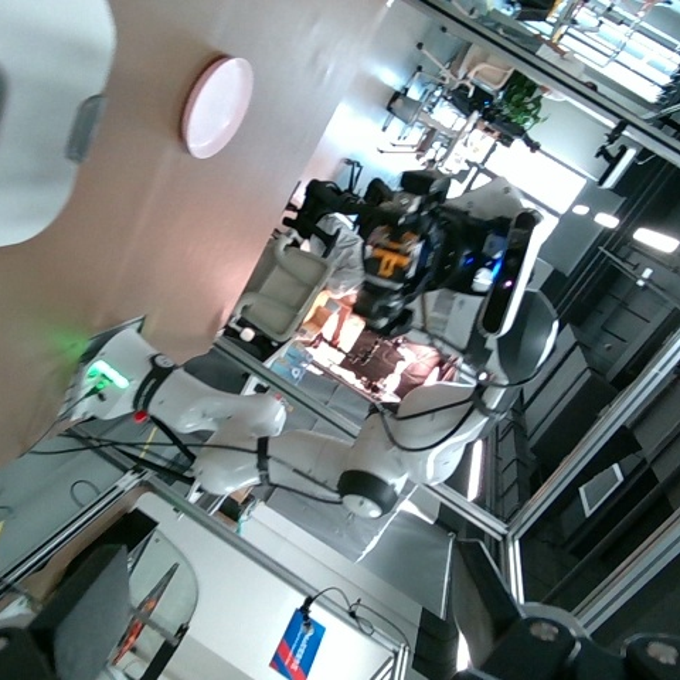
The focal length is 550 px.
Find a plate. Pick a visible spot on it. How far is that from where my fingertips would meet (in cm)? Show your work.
Where the fingertips would meet: at (295, 553), depth ~ 16.4 cm
Plate: at (220, 95), depth ~ 95.6 cm
Ahead = object depth - fingertip depth = 95.6 - 16.4 = 79.2 cm
Right of the fingertips ~ -18.2 cm
Down from the fingertips ~ -50.0 cm
Total distance = sqrt(ahead**2 + right**2 + down**2) = sqrt(79.2**2 + (-18.2)**2 + (-50.0)**2) = 95.4 cm
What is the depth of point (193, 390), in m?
1.12
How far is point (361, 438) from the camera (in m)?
0.86
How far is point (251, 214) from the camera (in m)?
1.49
